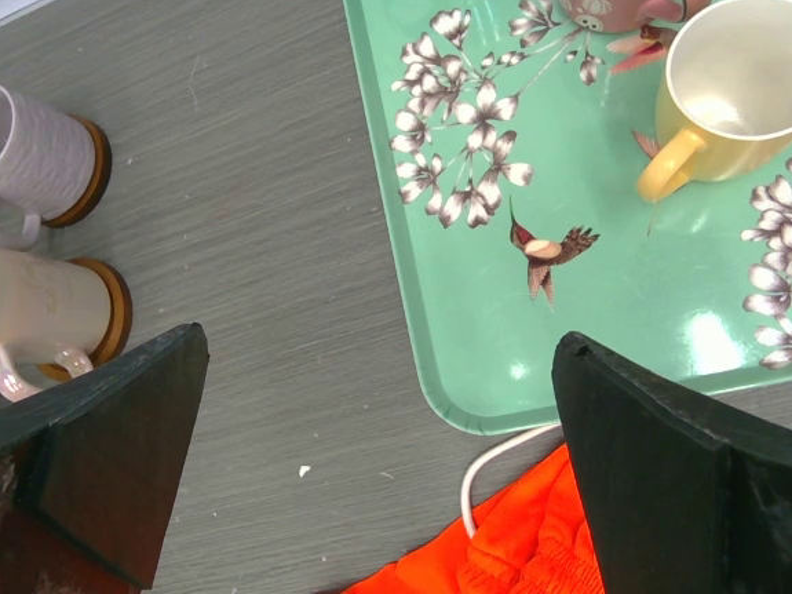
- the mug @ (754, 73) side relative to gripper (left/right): right
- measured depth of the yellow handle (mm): 315
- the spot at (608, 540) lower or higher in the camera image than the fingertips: lower
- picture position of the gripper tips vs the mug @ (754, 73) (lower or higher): lower
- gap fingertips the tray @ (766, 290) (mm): 327
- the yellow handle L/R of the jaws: right
